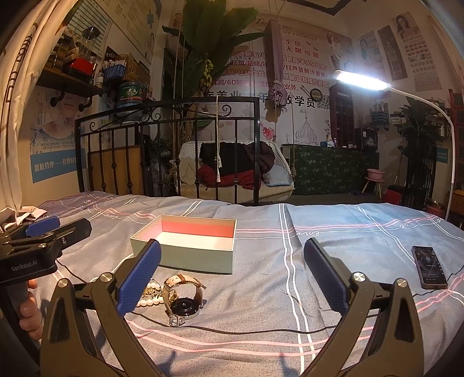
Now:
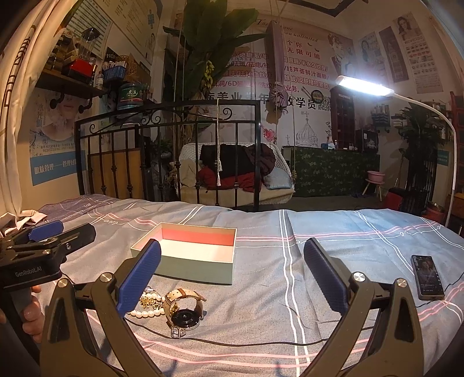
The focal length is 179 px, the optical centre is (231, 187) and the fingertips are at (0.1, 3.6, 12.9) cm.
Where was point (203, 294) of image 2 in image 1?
[203, 283]
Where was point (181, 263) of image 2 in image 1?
[181, 254]
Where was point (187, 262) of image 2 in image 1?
[187, 251]
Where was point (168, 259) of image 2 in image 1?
[168, 249]
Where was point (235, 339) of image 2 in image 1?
[236, 327]
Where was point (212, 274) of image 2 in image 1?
[212, 264]
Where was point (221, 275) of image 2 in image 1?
[221, 265]
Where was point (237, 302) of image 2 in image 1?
[238, 290]
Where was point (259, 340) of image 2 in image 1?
[260, 327]
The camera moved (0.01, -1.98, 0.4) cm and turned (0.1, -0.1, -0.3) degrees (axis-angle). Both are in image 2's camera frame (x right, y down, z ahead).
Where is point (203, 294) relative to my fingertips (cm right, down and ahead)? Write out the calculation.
Match in image 1: (203, 283)
Lens distortion: too large to triangulate
Depth: about 25.3 cm
Right of the camera: about -4.6 cm
Down from the camera: about 17.6 cm
Offset = (right, down, depth) - fingertips = (-4.6, 17.6, 25.3) - (0.1, 3.6, 12.9) = (-4.7, 14.0, 12.4) cm
Between the fingers? no
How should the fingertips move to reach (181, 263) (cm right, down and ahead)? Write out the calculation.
Match in image 1: (181, 254)
Lens distortion: too large to triangulate
Depth: about 28.1 cm
Right of the camera: about -8.6 cm
Down from the camera: about 13.2 cm
Offset = (right, down, depth) - fingertips = (-8.6, 13.2, 28.1) - (0.1, 3.6, 12.9) = (-8.7, 9.6, 15.2) cm
Between the fingers? no
